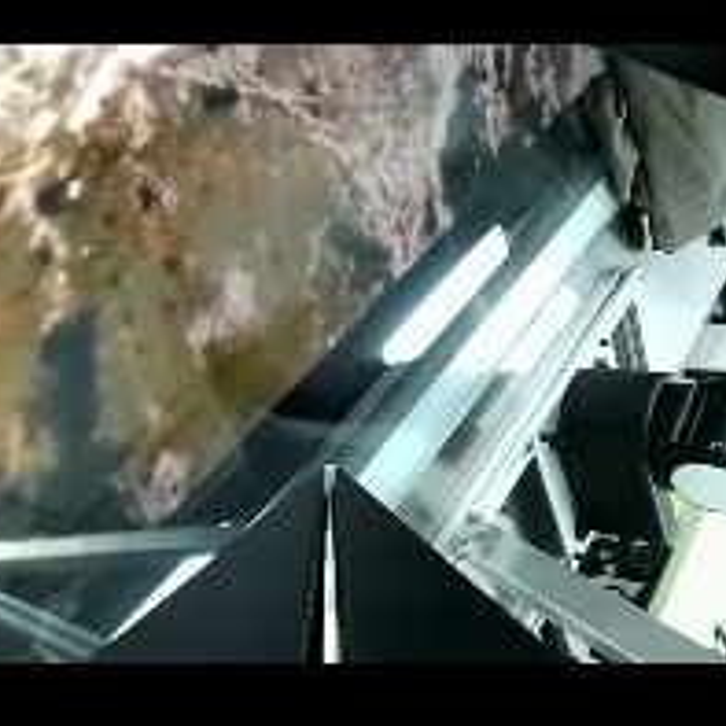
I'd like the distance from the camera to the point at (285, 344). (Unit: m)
Looks like 0.487 m.

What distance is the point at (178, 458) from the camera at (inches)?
The point at (178, 458) sits about 17.0 in away.

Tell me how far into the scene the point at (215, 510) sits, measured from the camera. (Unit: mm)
About 455 mm.

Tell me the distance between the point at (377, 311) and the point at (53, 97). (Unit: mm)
About 249 mm.

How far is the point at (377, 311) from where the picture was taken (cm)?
That's 55.1 cm.

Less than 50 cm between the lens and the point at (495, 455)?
no

